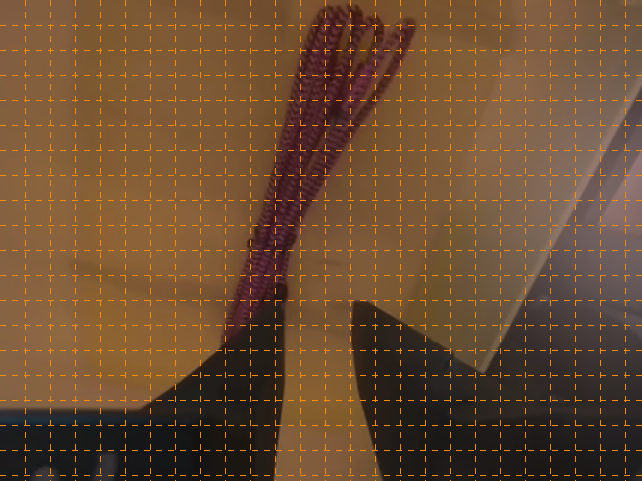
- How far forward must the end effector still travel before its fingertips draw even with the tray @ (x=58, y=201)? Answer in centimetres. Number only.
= 10.6
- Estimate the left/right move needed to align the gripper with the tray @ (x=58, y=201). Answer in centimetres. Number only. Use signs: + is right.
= -11.9
